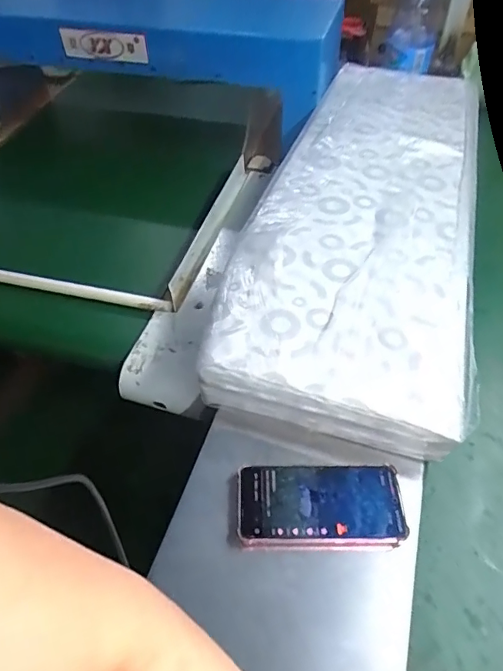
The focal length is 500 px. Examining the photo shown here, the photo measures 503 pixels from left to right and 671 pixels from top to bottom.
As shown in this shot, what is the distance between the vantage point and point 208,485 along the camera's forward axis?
519 mm

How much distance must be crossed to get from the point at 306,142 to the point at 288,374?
1.745ft

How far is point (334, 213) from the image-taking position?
0.75 meters

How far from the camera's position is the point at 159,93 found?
1.12 meters

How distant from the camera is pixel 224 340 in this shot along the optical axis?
1.896ft

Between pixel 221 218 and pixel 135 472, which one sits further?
pixel 135 472

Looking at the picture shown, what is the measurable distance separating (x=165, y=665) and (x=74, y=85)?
1.36 metres

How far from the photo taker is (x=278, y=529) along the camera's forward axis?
0.47m

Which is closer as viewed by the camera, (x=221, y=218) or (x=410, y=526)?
(x=410, y=526)

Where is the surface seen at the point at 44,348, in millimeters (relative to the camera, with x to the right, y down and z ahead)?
(-334, 22, 800)

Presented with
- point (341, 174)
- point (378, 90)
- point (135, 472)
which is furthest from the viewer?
point (135, 472)

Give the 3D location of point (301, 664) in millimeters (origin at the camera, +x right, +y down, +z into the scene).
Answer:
(43, 281, 423)

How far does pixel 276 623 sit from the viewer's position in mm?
442

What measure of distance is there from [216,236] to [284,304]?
35.6 cm

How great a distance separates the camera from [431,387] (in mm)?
539

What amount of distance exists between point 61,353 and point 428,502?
0.58 meters

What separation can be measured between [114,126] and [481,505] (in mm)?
1189

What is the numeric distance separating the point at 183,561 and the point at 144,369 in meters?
0.30

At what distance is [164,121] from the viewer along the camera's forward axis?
125.8cm

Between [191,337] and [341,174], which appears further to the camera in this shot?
[341,174]

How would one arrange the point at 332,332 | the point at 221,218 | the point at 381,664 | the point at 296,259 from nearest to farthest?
the point at 381,664 < the point at 332,332 < the point at 296,259 < the point at 221,218

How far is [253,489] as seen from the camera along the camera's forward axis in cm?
50.3

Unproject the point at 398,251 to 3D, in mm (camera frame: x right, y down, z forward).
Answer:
(203, -116, 683)
